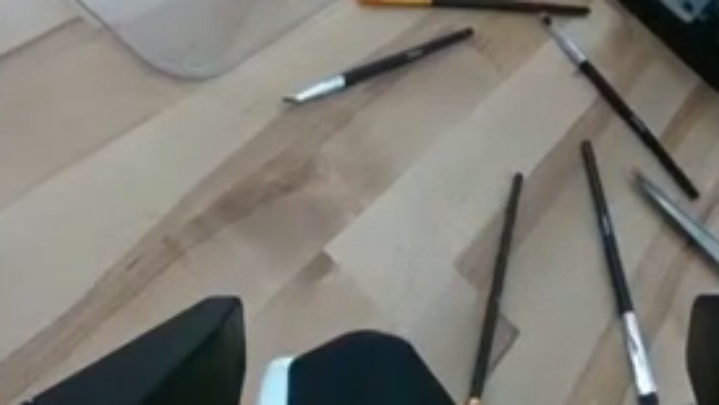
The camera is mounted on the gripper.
The point at (126, 90) is at a depth of 35.3 centimetres.
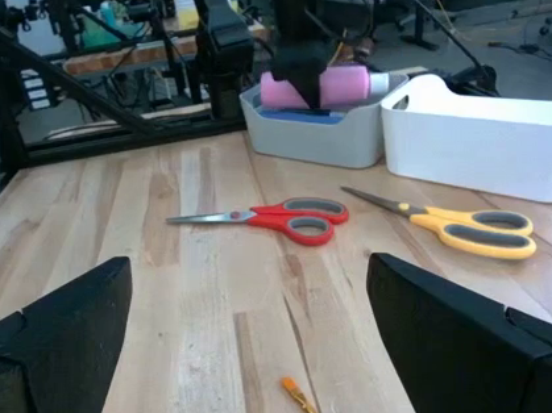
The point at (378, 290) is at a depth of 10.7 centimetres.
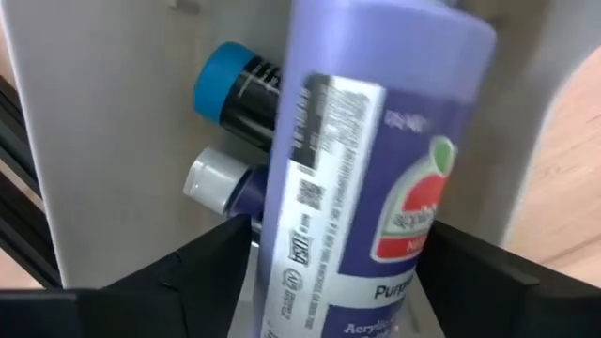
The point at (204, 90) is at a depth of 10.5 centimetres.
